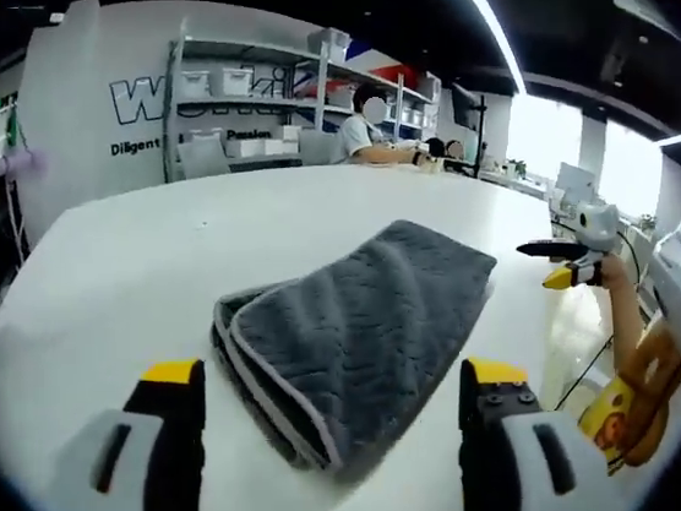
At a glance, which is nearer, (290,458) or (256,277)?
(290,458)

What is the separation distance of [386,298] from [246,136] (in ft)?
9.033

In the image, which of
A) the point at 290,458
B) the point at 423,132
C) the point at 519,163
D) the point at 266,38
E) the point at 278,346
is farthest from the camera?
the point at 423,132

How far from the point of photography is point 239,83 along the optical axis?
5.773 ft

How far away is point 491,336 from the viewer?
10.06 inches

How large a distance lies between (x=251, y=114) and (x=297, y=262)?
2662 mm

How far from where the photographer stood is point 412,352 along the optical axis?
192 millimetres

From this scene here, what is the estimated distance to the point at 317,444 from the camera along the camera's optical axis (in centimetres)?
11.9

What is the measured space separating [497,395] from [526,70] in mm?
5463

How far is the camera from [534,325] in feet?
0.879

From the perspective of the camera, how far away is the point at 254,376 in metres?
0.153

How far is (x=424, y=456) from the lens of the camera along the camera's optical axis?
0.138m

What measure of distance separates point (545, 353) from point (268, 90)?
320.2cm

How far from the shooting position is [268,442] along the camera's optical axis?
14.4cm

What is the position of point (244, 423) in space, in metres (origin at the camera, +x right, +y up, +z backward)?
(-0.073, -0.126, -0.155)

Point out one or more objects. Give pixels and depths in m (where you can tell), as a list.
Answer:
- grey towel [353, 330]: 0.211 m
- white table [119, 256]
- seated person [370, 134]

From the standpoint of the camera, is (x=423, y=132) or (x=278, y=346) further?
(x=423, y=132)

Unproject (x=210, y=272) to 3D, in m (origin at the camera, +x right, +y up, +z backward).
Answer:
(-0.187, -0.026, -0.339)
